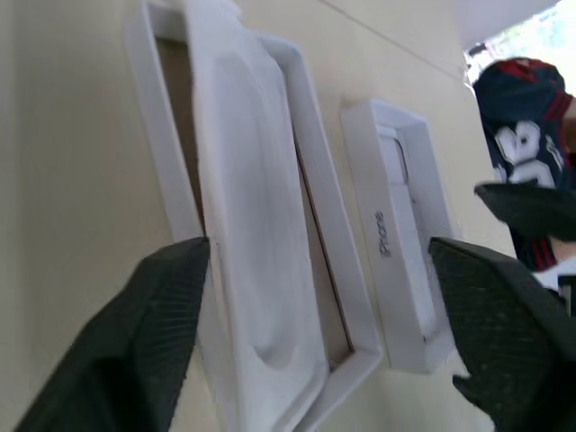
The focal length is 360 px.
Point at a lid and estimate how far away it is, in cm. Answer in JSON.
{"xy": [395, 244], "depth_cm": 24.3}
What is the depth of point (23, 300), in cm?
10.6
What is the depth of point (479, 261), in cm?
7.6
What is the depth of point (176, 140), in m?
0.130
